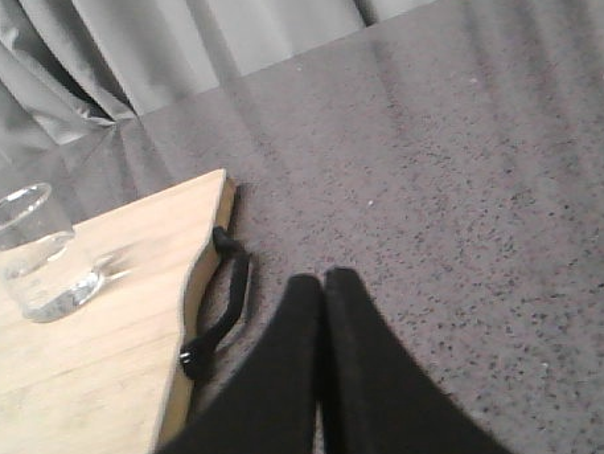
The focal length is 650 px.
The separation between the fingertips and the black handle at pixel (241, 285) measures 209 millimeters.
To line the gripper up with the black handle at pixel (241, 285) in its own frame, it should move 41 millimeters left and 106 millimeters down.
